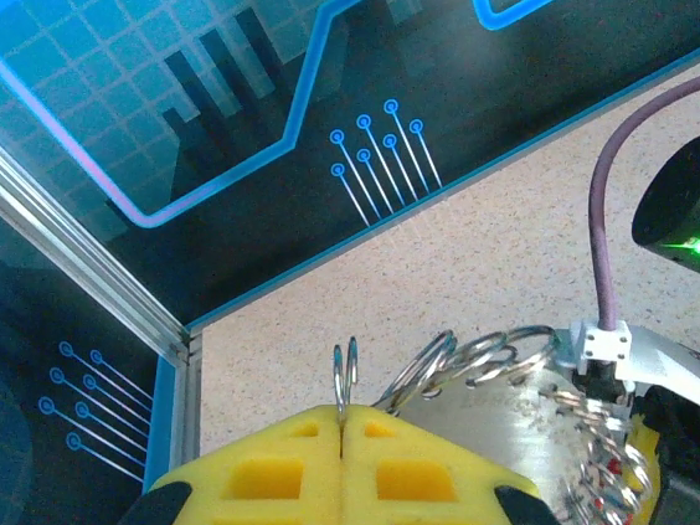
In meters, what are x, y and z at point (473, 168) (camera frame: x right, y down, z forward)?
(0.165, -0.127, 0.650)

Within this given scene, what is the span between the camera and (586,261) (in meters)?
0.456

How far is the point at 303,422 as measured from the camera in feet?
0.270

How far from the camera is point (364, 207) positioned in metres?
0.648

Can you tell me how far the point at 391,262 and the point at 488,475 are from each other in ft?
1.669

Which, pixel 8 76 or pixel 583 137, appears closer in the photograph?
pixel 8 76

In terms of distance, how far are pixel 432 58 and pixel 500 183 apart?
0.549 feet

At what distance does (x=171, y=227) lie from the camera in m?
0.602

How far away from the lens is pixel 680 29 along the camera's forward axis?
1.979 ft

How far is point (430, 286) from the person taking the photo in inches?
20.48

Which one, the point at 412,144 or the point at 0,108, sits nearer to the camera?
the point at 0,108

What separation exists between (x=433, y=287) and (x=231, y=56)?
1.071 ft

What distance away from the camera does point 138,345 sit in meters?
0.629

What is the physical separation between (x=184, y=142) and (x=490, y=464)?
0.547m

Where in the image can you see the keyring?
[341,369]

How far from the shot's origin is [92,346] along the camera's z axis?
54.3 centimetres

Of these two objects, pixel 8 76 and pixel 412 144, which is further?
pixel 412 144

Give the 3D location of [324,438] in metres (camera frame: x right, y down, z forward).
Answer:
(-0.004, 0.028, 0.077)
